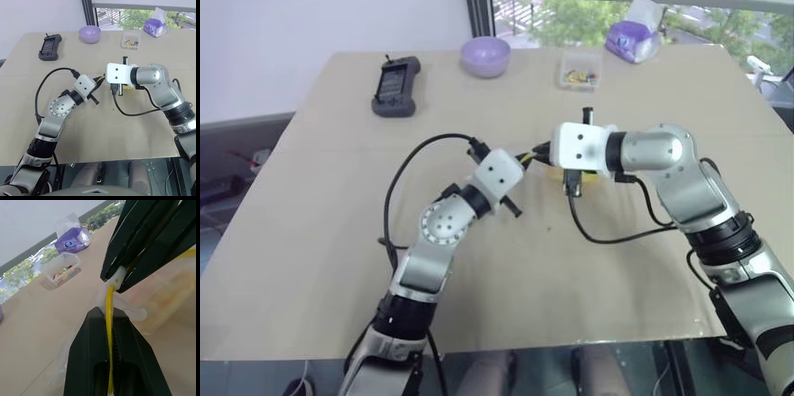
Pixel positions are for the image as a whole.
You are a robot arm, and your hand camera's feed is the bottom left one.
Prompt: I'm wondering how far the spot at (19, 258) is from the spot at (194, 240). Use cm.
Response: I'd say 76.4 cm.

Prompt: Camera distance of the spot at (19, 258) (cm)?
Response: The camera is 69.9 cm from the spot at (19, 258).

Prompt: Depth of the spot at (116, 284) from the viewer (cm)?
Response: It's about 7.8 cm away.

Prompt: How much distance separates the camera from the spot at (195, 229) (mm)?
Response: Looks like 62 mm.

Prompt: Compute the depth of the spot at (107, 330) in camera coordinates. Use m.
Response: It's 0.069 m away.

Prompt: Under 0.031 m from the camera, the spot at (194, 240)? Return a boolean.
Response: False

